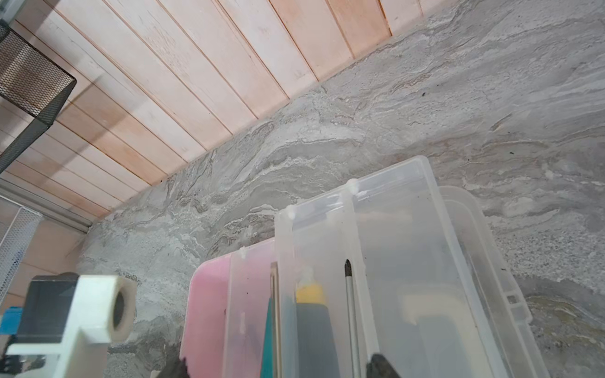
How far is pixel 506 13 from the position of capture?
0.414 meters

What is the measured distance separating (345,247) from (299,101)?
36.4 cm

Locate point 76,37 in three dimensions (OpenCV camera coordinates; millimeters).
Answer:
(-384, -241, 497)

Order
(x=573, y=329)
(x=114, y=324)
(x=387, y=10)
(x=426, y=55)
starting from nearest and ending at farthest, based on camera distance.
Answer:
(x=114, y=324), (x=573, y=329), (x=426, y=55), (x=387, y=10)

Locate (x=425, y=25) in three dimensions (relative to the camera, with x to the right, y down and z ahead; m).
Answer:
(0.176, -0.222, 0.479)

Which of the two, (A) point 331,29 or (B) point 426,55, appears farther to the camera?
(A) point 331,29

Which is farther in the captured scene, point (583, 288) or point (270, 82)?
point (270, 82)

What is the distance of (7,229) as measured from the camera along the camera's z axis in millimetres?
612

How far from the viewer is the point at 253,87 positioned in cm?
58.9

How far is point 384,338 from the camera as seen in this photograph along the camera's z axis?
19.7 centimetres

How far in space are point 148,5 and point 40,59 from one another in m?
0.215

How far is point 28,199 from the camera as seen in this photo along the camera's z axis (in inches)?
28.83

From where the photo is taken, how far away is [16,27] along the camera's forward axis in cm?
47.5

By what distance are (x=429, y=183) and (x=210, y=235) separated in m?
0.395

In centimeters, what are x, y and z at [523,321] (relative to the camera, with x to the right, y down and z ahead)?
(15.7, 9.0, 24.0)

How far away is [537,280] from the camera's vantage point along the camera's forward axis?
272 millimetres

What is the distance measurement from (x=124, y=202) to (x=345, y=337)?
0.777m

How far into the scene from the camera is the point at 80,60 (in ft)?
1.727

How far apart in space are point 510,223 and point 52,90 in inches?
28.13

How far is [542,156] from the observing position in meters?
0.315

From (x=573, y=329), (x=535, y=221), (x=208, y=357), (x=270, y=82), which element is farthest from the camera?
(x=270, y=82)

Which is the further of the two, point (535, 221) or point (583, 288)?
point (535, 221)

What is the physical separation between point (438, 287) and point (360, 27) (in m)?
0.448
